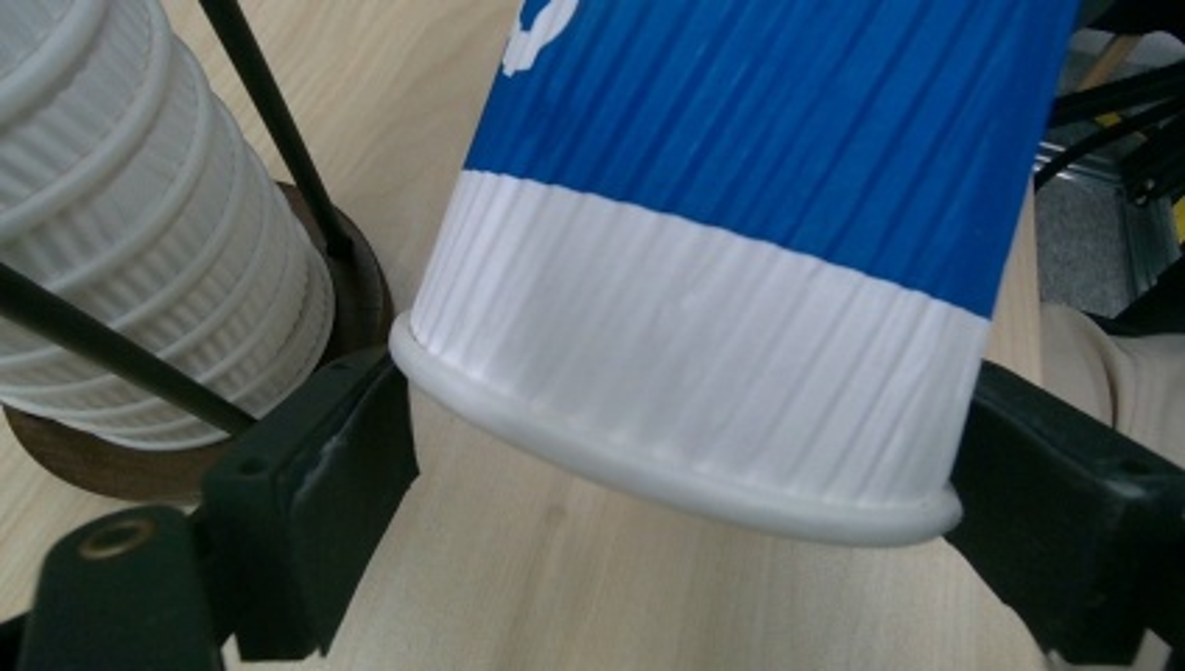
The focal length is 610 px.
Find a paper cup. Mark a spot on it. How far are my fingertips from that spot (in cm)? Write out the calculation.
Where the fingertips would meet: pixel (645, 375), depth: about 11.4 cm
Paper cup: pixel (702, 314), depth: about 6.9 cm
Forward = object depth - fingertip depth = 6.9 - 11.4 = -4.5 cm
Right of the fingertips: about 0.3 cm
Down from the fingertips: about -1.0 cm
Total distance = sqrt(forward^2 + right^2 + down^2) = sqrt((-4.5)^2 + 0.3^2 + (-1.0)^2) = 4.6 cm
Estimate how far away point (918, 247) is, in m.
0.07
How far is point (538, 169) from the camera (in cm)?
7.0
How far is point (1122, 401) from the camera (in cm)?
29.3
